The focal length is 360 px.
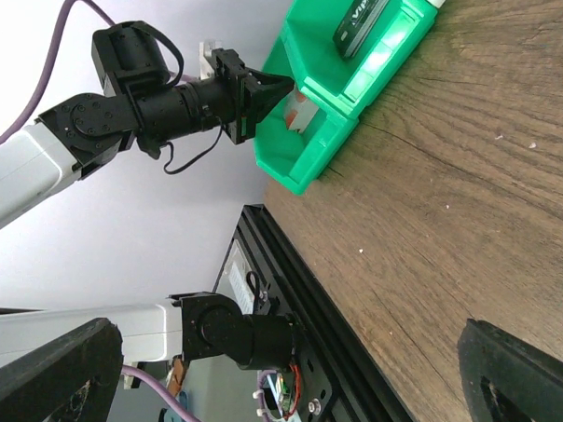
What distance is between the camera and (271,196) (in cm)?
59.3

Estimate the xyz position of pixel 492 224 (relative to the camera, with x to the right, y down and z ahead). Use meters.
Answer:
(0.149, 0.010, 0.253)

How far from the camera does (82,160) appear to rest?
0.348 metres

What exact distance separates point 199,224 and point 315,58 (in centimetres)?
39.1

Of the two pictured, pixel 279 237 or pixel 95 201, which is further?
pixel 95 201

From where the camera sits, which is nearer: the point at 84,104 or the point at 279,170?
the point at 84,104

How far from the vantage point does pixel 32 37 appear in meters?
0.476

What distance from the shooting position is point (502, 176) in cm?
25.3

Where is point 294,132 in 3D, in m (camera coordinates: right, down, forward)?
(0.018, -0.112, 0.521)

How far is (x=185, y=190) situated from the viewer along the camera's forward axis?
2.112 feet

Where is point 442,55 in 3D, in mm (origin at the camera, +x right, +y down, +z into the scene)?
(144, -140, 322)

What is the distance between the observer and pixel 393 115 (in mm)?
366

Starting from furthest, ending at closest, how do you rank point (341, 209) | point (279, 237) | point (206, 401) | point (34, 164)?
1. point (206, 401)
2. point (279, 237)
3. point (341, 209)
4. point (34, 164)

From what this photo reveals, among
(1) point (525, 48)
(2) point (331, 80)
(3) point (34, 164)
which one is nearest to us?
(1) point (525, 48)

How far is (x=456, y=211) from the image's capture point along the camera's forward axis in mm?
281

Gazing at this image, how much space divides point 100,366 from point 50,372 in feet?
0.061

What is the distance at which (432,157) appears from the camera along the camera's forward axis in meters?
0.312

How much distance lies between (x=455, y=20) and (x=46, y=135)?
385 mm

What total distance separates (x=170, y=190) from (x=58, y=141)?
29.7 cm

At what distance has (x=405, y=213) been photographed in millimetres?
328

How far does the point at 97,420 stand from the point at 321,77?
0.361 metres

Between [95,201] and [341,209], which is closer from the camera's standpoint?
[341,209]

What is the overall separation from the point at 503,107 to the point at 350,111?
14.4cm
